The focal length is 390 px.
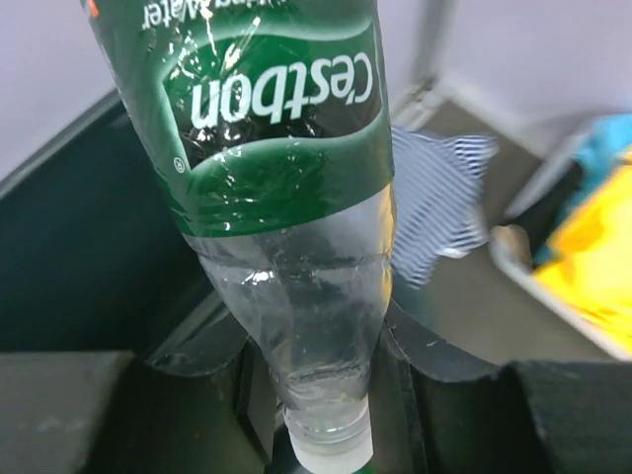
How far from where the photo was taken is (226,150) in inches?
2.58

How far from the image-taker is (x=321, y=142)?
0.068 meters

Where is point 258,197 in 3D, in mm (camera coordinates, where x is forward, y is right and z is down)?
(69, -11, -7)

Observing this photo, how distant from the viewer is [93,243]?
332mm

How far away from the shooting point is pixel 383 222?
8.2 cm

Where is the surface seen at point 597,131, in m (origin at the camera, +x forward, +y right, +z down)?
(0.475, 0.345, -0.132)

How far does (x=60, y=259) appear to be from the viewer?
31.6 cm

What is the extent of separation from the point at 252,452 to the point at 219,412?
33mm

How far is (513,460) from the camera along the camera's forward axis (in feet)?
0.115

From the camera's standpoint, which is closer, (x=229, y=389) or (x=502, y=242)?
(x=229, y=389)

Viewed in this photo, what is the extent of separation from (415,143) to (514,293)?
0.876 ft

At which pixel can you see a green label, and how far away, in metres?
(287, 148), 0.066 metres

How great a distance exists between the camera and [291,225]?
2.84 inches

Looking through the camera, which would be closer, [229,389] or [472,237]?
[229,389]

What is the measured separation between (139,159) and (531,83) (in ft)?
1.773

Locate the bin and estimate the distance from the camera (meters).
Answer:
[80,257], 0.333 meters

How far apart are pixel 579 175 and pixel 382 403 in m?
0.483

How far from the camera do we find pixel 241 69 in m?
0.060

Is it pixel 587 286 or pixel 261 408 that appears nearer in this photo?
pixel 261 408
